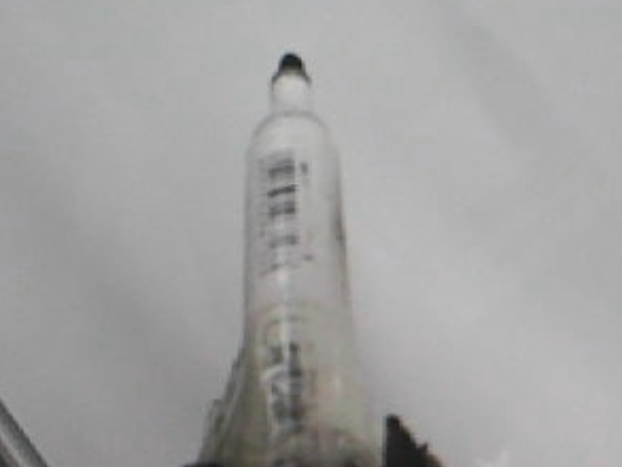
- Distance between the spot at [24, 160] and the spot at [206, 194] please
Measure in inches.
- approx. 3.3 inches
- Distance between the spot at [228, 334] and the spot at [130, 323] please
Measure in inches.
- approx. 1.7 inches
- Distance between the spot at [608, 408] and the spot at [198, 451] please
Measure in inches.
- approx. 5.6 inches
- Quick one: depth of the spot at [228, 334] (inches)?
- approx. 12.7 inches
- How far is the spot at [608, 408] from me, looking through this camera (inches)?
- approx. 10.0 inches
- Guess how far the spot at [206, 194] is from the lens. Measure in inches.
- approx. 12.5 inches
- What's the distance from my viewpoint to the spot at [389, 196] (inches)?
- approx. 11.0 inches
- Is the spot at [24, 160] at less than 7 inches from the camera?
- nope
